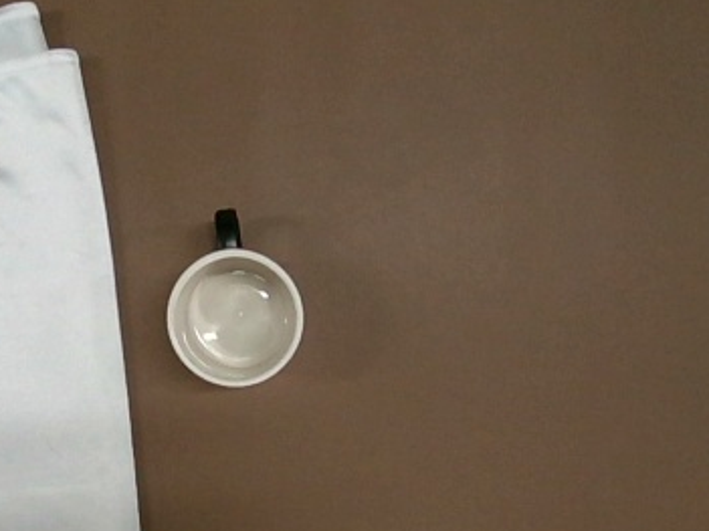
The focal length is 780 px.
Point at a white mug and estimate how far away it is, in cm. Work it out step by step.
Pixel: (233, 301)
Edge pixels: (202, 375), (269, 258)
Apparent span = √((269 - 202)² + (375 - 258)²) = 135 px
True span ≈ 10.7 cm
Distance from the camera = focal length · true span / apparent span = 780 · 10.7 / 135 = 61.8 cm
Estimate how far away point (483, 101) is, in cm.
61.1
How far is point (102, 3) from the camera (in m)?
0.60
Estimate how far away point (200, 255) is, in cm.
62.3
